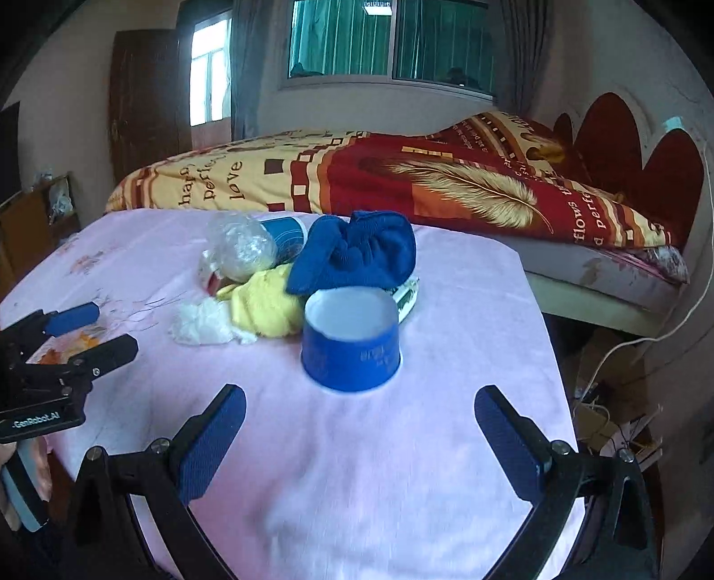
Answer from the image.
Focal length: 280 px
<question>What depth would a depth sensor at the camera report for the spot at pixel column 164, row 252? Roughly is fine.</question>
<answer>about 38 cm</answer>
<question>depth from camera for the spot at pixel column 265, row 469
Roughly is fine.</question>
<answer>about 14 cm</answer>
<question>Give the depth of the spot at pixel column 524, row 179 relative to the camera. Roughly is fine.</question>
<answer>about 48 cm</answer>
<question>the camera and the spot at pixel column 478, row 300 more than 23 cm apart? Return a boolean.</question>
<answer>true</answer>
